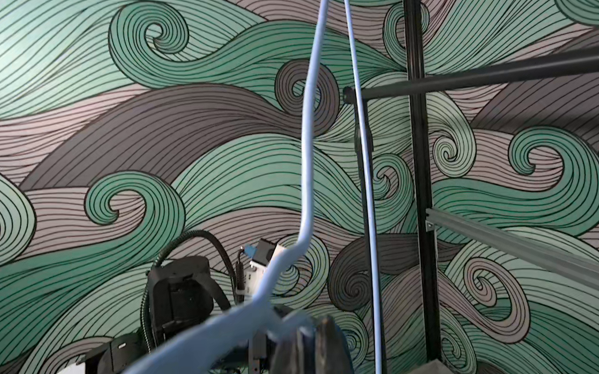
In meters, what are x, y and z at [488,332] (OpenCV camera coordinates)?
(0.431, 0.305, 0.747)

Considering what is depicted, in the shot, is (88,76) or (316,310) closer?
(88,76)

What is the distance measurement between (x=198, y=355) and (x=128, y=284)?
2.142ft

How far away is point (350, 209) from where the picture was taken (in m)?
0.783

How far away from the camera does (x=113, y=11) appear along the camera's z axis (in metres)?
0.551

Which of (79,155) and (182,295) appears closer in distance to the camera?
(182,295)

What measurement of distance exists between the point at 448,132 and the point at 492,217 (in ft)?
0.647

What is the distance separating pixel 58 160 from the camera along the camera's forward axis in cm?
56.2

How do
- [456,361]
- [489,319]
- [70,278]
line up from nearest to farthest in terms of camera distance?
[70,278], [489,319], [456,361]

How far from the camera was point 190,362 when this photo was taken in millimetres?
76

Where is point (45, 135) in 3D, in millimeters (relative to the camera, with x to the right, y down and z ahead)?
(-440, -85, 551)

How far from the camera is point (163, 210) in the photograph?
2.089 feet

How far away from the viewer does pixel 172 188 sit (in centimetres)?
63.5

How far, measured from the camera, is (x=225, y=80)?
0.635m

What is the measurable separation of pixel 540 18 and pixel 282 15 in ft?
1.566

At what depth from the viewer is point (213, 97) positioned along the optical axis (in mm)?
633

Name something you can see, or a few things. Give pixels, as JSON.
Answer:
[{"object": "pale blue wire hanger", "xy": [178, 354]}]

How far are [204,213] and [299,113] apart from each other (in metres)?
0.285
